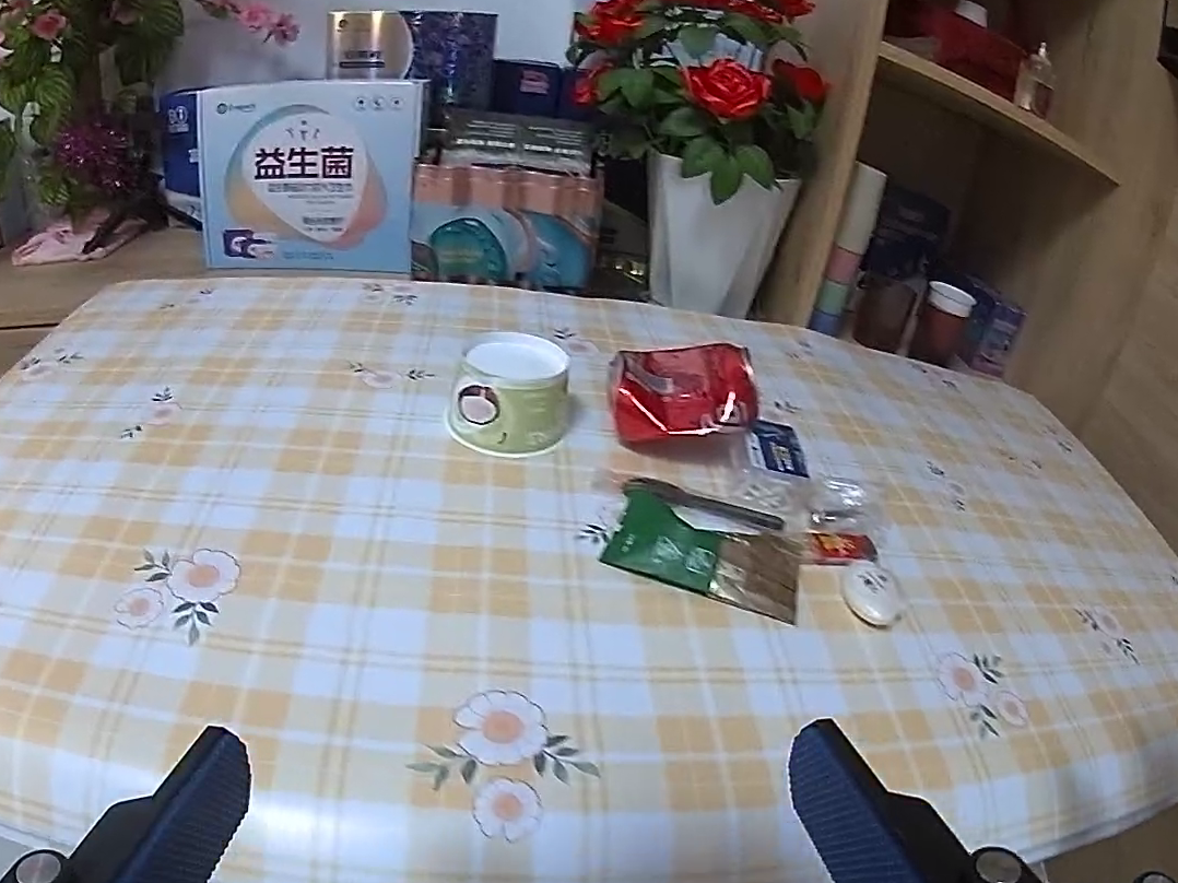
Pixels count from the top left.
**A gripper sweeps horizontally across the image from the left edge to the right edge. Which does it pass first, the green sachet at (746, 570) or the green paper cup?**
the green paper cup

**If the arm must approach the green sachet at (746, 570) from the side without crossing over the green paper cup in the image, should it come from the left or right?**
right

